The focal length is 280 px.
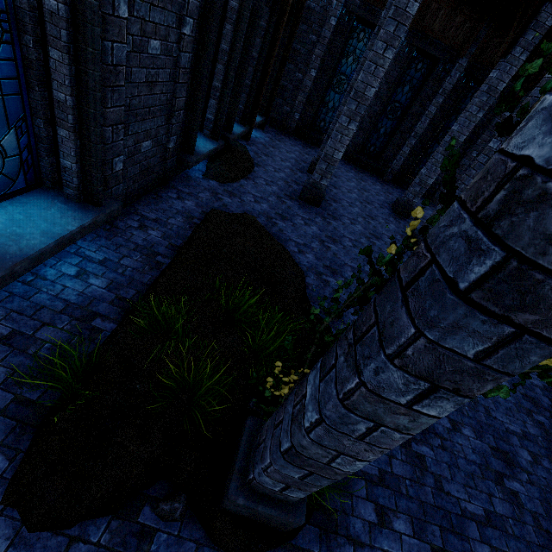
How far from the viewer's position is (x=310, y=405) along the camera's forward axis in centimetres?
167

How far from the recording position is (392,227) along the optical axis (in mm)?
10141

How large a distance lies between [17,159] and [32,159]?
0.20m

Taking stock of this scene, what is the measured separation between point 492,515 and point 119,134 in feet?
23.8

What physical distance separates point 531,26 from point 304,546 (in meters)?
13.1

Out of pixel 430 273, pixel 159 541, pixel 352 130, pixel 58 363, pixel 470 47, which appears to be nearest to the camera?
pixel 430 273

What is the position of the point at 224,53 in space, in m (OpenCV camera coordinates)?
(-1.24, -5.37, 6.67)

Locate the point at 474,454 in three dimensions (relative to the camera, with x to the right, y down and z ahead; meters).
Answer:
(2.93, 2.64, 4.07)

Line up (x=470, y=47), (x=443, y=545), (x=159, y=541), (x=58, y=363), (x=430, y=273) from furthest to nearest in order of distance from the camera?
(x=470, y=47), (x=443, y=545), (x=58, y=363), (x=159, y=541), (x=430, y=273)

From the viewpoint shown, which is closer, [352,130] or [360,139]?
[352,130]

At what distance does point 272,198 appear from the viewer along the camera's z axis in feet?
26.5

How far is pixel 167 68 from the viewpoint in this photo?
15.5 feet

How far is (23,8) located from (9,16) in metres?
0.16

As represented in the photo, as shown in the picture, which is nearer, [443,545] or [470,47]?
[443,545]

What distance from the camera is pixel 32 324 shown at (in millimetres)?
3121

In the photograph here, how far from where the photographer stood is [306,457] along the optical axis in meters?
1.72

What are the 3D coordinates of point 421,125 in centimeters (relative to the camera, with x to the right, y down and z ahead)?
(718, -744, 1364)

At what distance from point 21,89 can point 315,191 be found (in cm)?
683

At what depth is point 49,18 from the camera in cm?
269

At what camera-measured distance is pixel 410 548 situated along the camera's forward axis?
288cm

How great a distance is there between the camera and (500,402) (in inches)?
203

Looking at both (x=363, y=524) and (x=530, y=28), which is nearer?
(x=363, y=524)

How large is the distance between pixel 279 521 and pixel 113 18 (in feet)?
18.0
